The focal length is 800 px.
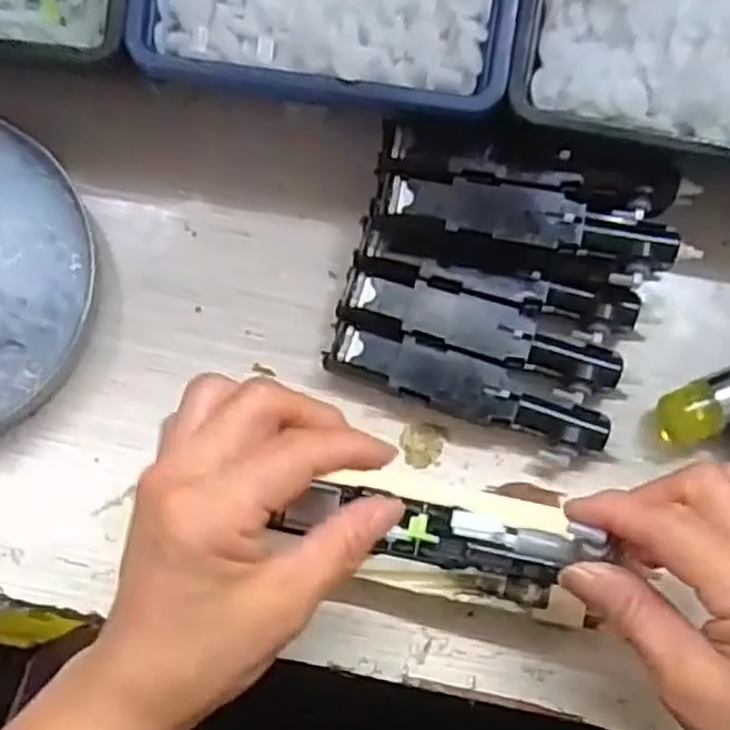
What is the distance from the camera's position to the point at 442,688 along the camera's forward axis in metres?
0.315

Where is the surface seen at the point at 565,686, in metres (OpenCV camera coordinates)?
(0.083, 0.133, 0.313)

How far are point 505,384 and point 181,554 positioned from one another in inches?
6.36

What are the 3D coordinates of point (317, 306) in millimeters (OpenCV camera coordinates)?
(-20, -23, 360)

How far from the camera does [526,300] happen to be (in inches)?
13.31

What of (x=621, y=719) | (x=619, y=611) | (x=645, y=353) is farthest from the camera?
(x=645, y=353)

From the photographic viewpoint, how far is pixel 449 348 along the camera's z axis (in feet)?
1.094

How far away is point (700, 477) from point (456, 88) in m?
0.172

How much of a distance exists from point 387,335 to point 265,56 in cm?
11.5

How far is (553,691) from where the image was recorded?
31.3 cm

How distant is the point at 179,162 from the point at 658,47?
0.667ft

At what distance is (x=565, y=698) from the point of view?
0.312m

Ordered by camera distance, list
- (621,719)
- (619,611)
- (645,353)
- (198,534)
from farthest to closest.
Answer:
(645,353)
(621,719)
(619,611)
(198,534)

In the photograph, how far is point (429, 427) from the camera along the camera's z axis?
13.53 inches

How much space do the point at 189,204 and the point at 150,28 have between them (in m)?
0.070

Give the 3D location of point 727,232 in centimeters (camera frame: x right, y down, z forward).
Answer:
(16.2, -5.7, 36.9)

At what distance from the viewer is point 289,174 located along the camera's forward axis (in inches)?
15.01

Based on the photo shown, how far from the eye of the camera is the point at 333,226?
37.1 centimetres

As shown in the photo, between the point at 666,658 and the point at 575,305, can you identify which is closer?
the point at 666,658

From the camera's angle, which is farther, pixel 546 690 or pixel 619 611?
pixel 546 690

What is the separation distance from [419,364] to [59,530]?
167 mm

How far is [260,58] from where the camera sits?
0.331 m
